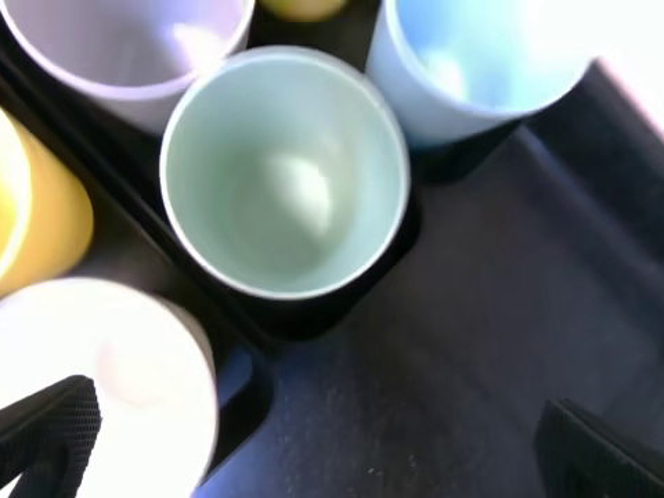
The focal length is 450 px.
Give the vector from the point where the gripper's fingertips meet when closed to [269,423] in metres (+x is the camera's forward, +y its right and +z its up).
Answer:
(0.116, -0.027, -0.047)

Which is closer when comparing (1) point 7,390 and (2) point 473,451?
(1) point 7,390

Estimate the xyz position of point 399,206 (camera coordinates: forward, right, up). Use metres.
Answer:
(0.134, 0.020, 0.012)

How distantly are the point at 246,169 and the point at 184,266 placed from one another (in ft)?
0.17

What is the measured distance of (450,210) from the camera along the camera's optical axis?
0.23 m

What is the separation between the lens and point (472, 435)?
0.23 metres

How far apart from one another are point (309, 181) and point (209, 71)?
9.0 cm

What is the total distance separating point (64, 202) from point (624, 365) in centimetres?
27.5

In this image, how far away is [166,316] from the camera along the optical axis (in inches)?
4.87

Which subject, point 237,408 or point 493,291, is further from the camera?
point 493,291

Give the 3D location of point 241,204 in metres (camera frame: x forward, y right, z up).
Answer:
(0.207, -0.042, 0.021)

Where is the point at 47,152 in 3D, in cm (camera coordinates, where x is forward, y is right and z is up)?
(14.3, -9.2, 3.1)

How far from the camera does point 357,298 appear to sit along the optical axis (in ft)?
0.73

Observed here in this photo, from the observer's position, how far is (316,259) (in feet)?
0.67

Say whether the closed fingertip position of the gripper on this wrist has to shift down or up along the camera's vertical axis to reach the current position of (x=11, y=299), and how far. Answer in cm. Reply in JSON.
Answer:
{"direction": "up", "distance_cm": 2.2}

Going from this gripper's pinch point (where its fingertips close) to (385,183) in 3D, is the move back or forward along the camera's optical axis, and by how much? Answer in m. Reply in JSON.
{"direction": "forward", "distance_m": 0.050}

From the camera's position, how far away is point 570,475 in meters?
0.09

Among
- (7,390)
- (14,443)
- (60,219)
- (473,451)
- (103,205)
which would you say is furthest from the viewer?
(473,451)

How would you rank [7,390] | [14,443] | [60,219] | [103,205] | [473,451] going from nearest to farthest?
[14,443] → [7,390] → [60,219] → [103,205] → [473,451]

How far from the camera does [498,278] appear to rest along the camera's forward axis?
23.5cm

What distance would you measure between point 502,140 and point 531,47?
0.249 feet

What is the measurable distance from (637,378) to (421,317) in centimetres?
12.5

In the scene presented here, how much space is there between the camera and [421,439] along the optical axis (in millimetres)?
226

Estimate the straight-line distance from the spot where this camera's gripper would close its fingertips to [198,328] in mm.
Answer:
54

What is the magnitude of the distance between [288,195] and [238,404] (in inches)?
3.92

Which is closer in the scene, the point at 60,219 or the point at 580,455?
the point at 580,455

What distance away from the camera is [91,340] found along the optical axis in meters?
0.12
